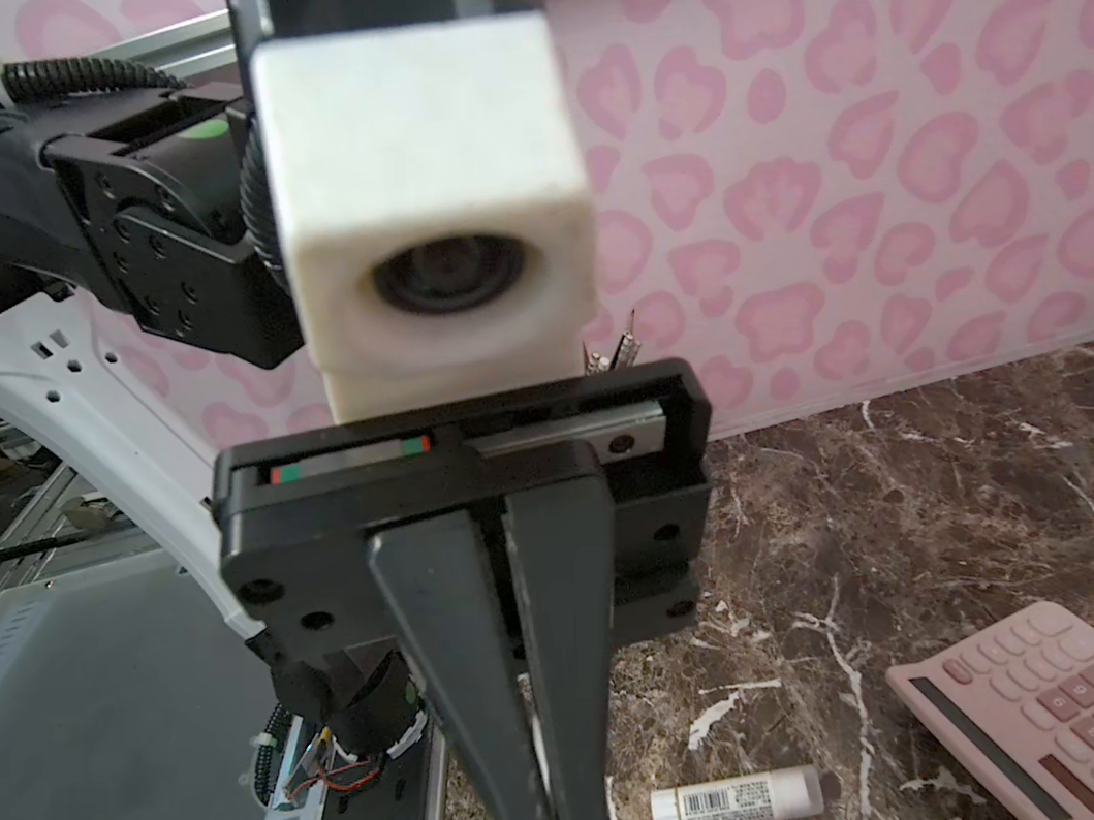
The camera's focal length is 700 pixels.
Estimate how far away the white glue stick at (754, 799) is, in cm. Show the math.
Actual span ≈ 9.9 cm
Edge pixels: (652, 816), (825, 788)
Span in the image = √((825 - 652)² + (816 - 788)²) = 175 px
Depth = focal length × actual span / span in the image = 700 × 9.9 / 175 = 39.6 cm
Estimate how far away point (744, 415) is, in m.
0.762
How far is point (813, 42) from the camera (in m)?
0.563
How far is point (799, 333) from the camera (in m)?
0.712
